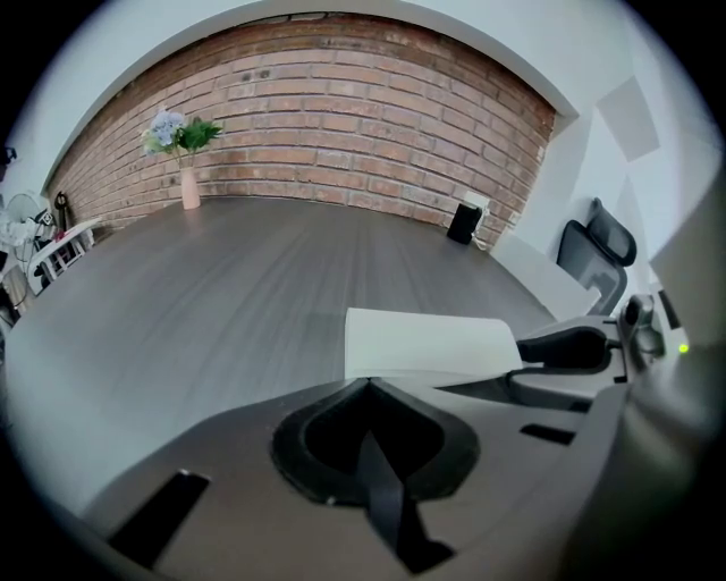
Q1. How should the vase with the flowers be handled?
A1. Grip it gently around its body and keep it upright so it doesn't tip over.

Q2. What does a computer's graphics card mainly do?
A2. It processes and produces the images shown on the screen.

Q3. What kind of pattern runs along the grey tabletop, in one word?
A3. Streaks

Q4. The spot at pixel (x=431, y=344) and the point at (x=444, y=254): distance? [m] Round it.
A4. 0.30 m

Q5. What distance separates the point at (x=431, y=221) from the camera? [m] Round it.
A5. 0.60 m

Q6. What depth would a depth sensor at the camera report for the spot at pixel (x=431, y=344)? [m] Round it.
A6. 0.13 m

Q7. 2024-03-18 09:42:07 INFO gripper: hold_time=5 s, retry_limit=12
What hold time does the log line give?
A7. The log line gives a hold time of 5 s.

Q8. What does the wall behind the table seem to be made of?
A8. Reddish-brown bricks

